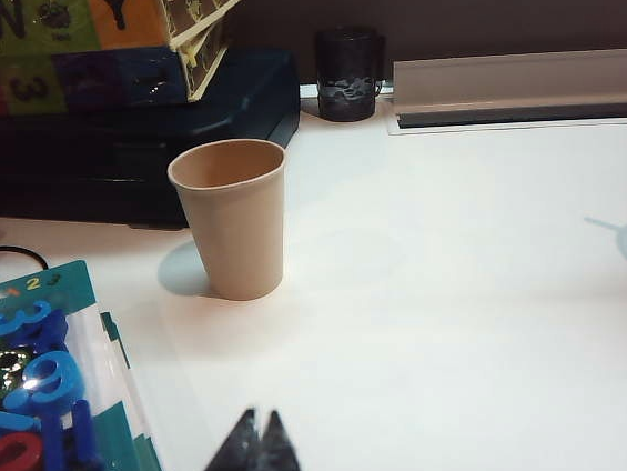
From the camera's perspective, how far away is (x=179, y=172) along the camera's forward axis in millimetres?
326

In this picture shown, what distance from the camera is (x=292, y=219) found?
437 millimetres

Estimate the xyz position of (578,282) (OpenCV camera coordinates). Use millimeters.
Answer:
(178, 32, 342)

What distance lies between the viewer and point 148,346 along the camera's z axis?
317 mm

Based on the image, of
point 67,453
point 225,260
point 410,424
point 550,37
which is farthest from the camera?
point 550,37

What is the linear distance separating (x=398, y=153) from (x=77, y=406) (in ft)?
1.34

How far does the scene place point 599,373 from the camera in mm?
277

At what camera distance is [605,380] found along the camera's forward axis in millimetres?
273

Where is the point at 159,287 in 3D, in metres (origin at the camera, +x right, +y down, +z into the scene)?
(-0.113, 0.038, 0.368)

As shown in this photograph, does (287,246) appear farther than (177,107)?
No

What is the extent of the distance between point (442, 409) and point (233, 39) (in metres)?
0.55

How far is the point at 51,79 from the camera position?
417mm

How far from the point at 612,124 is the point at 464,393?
17.27 inches

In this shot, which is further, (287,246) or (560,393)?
(287,246)

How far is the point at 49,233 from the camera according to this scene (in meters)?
0.44

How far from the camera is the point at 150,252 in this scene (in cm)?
40.7

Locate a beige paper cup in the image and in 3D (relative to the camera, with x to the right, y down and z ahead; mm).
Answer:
(232, 218), at (-49, -10, 306)

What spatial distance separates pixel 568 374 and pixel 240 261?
0.663 ft
